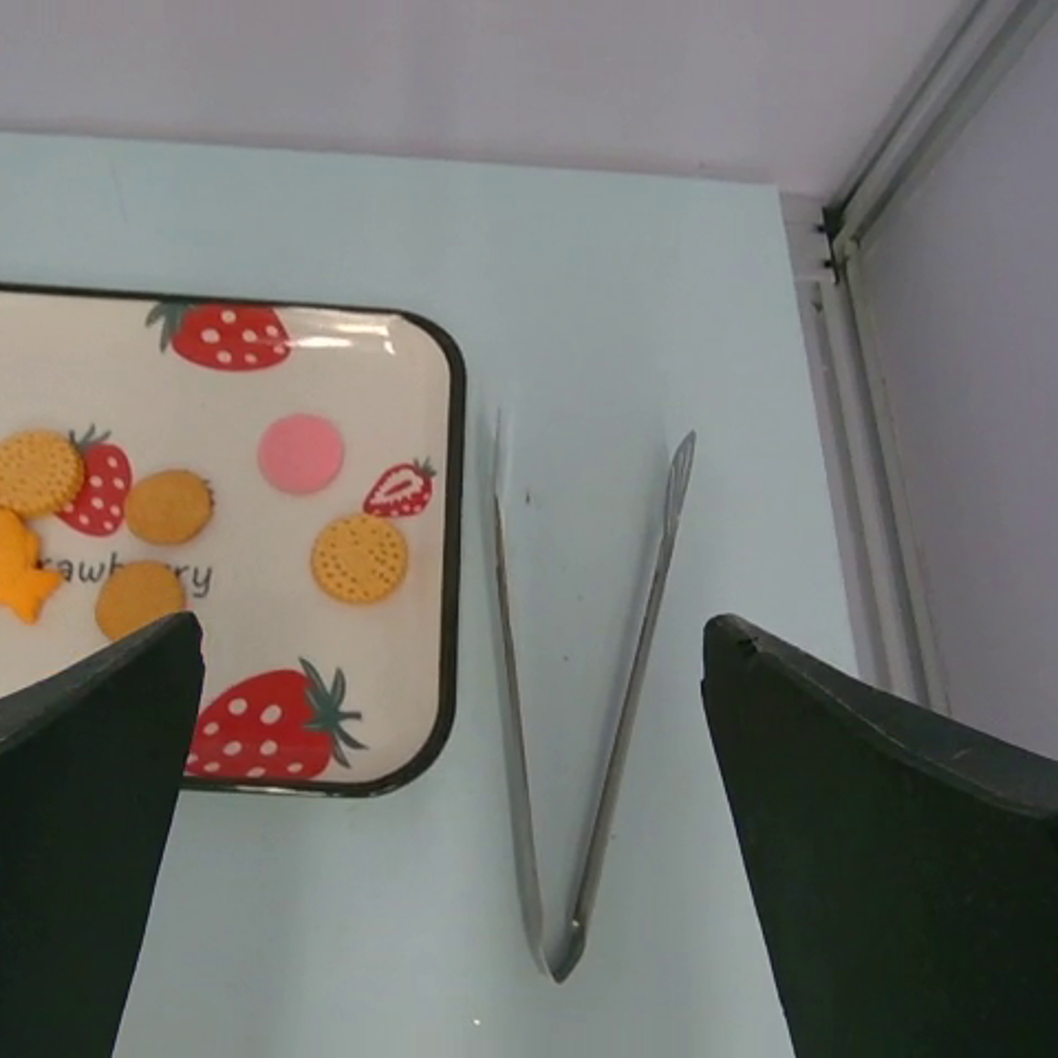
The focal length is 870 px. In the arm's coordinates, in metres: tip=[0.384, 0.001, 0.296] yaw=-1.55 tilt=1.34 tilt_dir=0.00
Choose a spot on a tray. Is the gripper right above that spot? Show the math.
Tray: pixel (375, 662)
Where the gripper would land: (412, 828)
Offset right in the picture ≈ -0.019 m
Offset up in the picture ≈ 0.076 m
Picture right, in the arm's axes = (cos(yaw), sin(yaw)) = (cos(-1.55), sin(-1.55)) = (0.021, -1.000)
Picture up, in the arm's axes = (-sin(yaw), cos(yaw)) = (1.000, 0.021)
Move = offset right × picture right + offset up × picture up = -0.019 × (0.021, -1.000) + 0.076 × (1.000, 0.021) = (0.076, 0.021) m
Goal = tip + move = (0.384, 0.001) + (0.076, 0.021) = (0.460, 0.022) m
Distance to move = √(0.076² + 0.021²) = 0.079 m
Lined up (within 0.02 m)? 0.079 ≥ 0.02, so no
